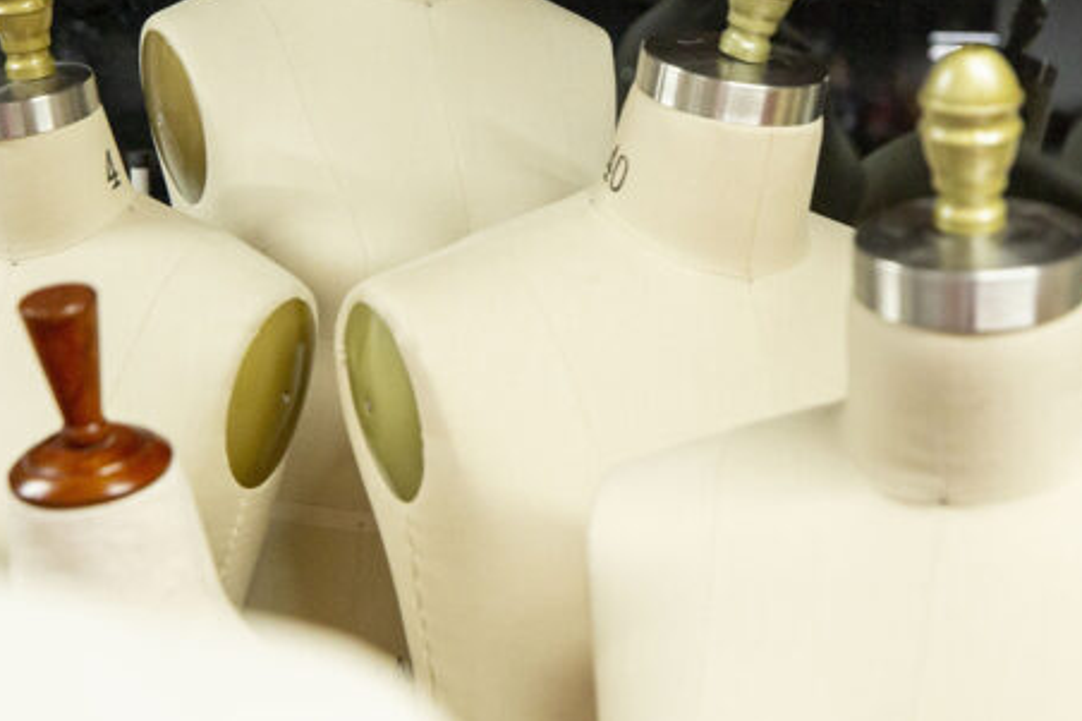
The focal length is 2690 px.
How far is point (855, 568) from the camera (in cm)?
128.2
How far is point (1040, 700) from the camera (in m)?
1.251
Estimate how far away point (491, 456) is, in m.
1.524
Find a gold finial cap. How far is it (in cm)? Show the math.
Position in the image: (970, 137)
Endpoints: (968, 235), (970, 46)
Span in pixels = sqrt((970 - 968)**2 + (235 - 46)**2) = 189 px
True span ~ 8.2 cm
Distance = focal length * true span / span in pixels = 2690 * 8.2 / 189 = 116.7 cm
